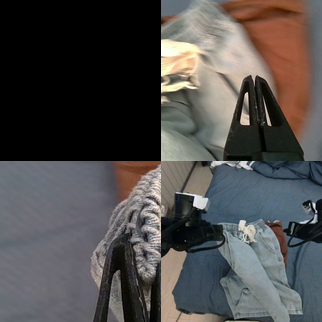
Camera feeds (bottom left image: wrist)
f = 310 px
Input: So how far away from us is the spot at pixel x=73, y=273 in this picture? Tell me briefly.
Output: In camera coordinates, the spot at pixel x=73, y=273 has a depth of 11.0 in.
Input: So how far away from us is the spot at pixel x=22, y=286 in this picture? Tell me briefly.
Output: In camera coordinates, the spot at pixel x=22, y=286 has a depth of 11.0 in.
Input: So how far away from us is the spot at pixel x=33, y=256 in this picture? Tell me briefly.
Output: In camera coordinates, the spot at pixel x=33, y=256 has a depth of 10.9 in.
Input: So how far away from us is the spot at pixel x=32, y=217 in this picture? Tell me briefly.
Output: In camera coordinates, the spot at pixel x=32, y=217 has a depth of 10.9 in.
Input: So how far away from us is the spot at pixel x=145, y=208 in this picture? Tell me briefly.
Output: In camera coordinates, the spot at pixel x=145, y=208 has a depth of 4.8 in.
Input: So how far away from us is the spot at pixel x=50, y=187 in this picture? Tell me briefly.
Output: In camera coordinates, the spot at pixel x=50, y=187 has a depth of 10.9 in.
